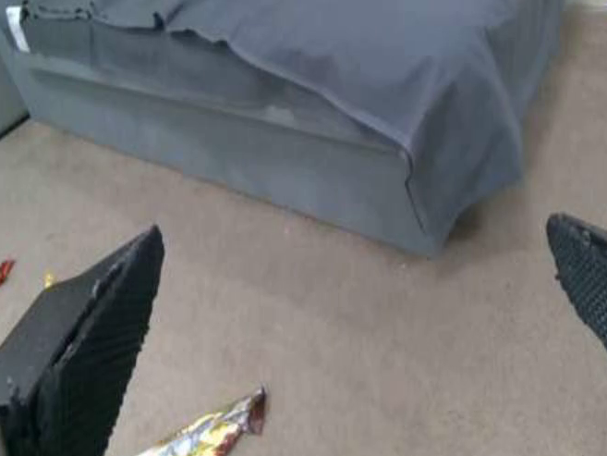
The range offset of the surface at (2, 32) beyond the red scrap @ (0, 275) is 29.8 cm.
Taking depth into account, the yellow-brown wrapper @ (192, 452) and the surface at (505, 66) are 58.5 cm apart.
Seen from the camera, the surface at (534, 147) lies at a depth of 86.3 cm.
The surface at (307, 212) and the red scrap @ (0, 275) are 69.3 cm apart.
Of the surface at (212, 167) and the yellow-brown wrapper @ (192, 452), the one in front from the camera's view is the yellow-brown wrapper @ (192, 452).
